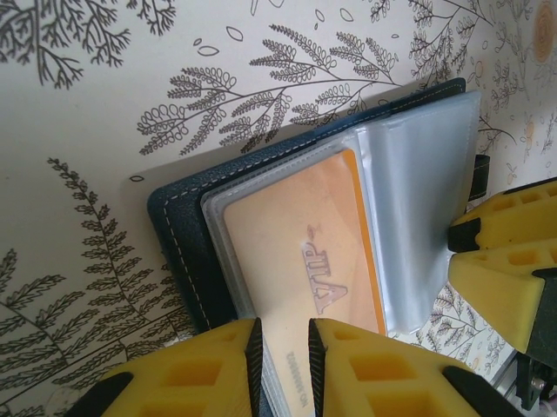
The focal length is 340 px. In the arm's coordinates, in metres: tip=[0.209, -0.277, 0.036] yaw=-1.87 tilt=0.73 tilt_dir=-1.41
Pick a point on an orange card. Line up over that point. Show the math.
Orange card: at (296, 235)
Going straight down, the gripper lands at: (261, 316)
Gap right in the picture ≈ 0.014 m
Gap up in the picture ≈ 0.024 m
Picture right, in the arm's axes = (cos(yaw), sin(yaw)) = (cos(-1.87), sin(-1.87)) = (-0.295, -0.956)
Picture up, in the arm's axes = (-sin(yaw), cos(yaw)) = (0.956, -0.295)
Move = gap right × picture right + gap up × picture up = 0.014 × (-0.295, -0.956) + 0.024 × (0.956, -0.295) = (0.019, -0.020) m
Goal = tip + move = (0.209, -0.277) + (0.019, -0.020) = (0.228, -0.297) m
Distance to move = √(0.019² + (-0.020)²) = 0.028 m
Lined up already (within 0.02 m)? 0.028 ≥ 0.02, so no
